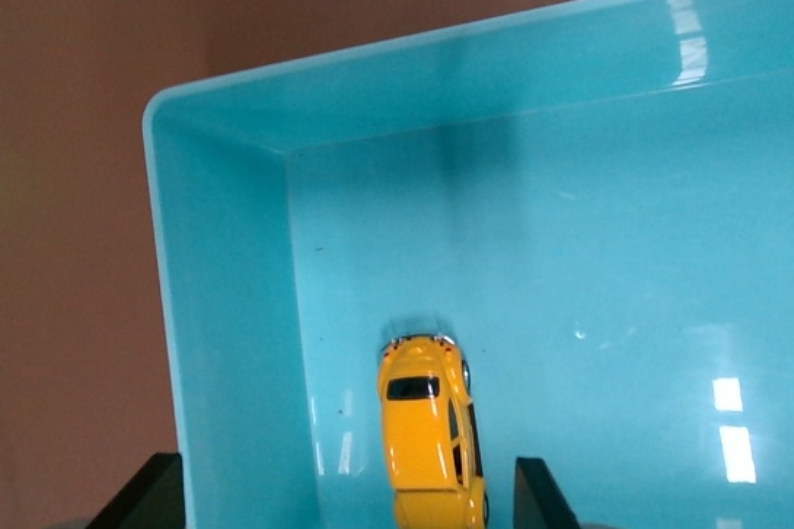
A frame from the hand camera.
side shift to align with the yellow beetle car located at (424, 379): Right: 3 centimeters.
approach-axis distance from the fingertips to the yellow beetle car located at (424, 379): 11 centimeters.
